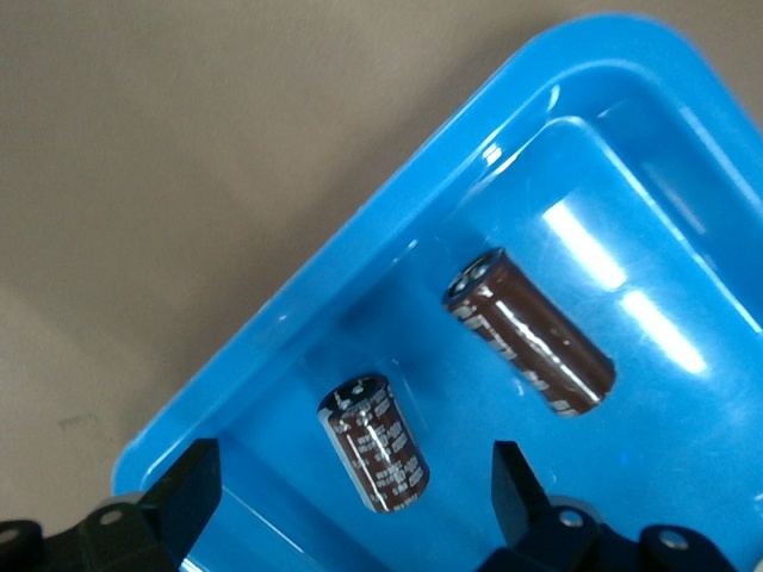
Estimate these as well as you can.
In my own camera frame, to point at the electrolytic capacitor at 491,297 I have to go up.
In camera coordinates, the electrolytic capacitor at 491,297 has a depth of one hundred fifty-one millimetres.
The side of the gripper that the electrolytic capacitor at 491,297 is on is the right.
